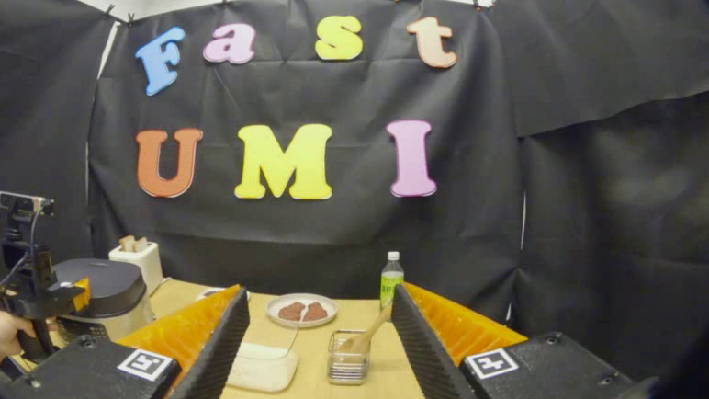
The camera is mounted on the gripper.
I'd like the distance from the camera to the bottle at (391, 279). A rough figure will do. approximately 30 inches
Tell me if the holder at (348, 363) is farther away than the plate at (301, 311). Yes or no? no
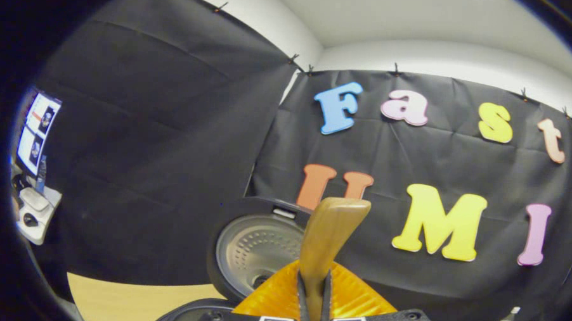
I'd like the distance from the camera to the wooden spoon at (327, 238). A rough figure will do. approximately 4 inches
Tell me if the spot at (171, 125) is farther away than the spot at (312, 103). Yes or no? no
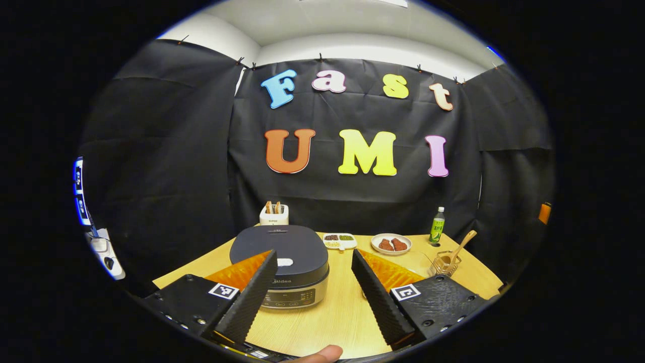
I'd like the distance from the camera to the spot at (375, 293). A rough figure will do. approximately 3 inches
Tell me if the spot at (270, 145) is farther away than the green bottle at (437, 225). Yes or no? yes
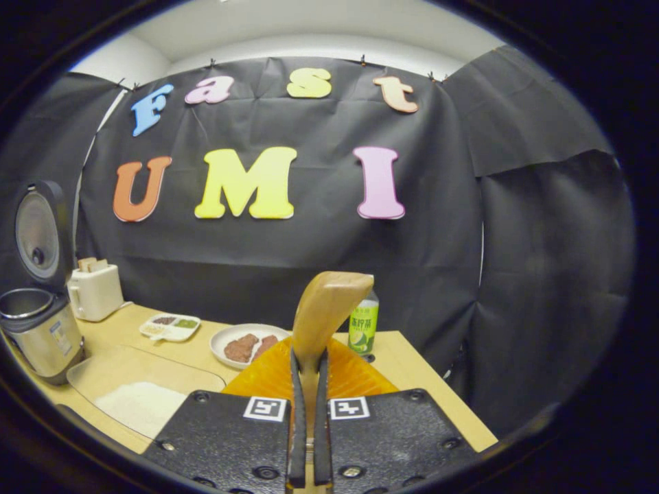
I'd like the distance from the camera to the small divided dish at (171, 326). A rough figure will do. approximately 17 inches
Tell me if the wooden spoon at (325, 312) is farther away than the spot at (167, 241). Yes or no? no
